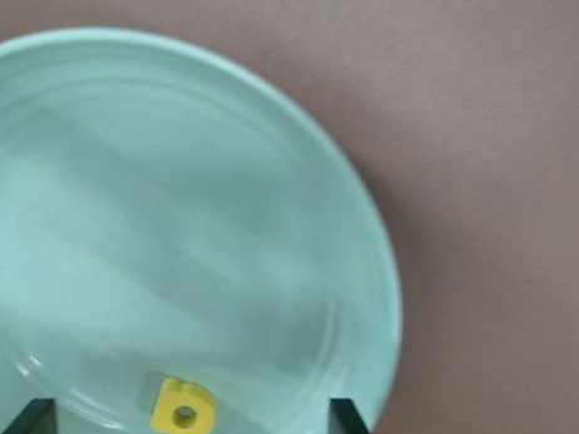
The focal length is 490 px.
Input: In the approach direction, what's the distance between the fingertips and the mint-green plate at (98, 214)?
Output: ~2.5 centimeters
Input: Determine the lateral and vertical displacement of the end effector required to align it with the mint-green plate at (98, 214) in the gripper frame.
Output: left by 3.7 centimeters / up by 6.5 centimeters
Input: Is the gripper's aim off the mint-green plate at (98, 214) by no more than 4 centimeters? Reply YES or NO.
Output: NO
